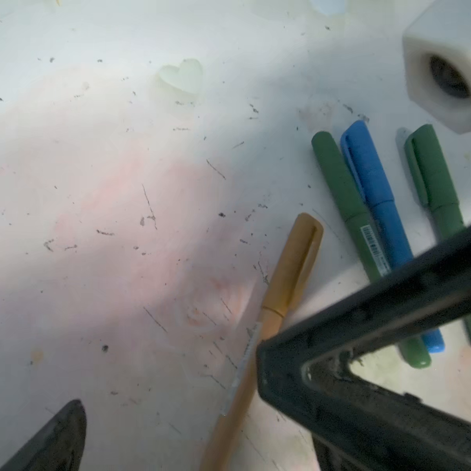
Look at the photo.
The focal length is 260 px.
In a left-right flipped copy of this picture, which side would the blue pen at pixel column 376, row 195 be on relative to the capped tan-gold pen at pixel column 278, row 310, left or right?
left
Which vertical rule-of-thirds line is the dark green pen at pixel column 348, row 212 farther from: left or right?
left
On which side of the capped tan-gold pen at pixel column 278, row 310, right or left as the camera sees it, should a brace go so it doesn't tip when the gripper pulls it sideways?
left
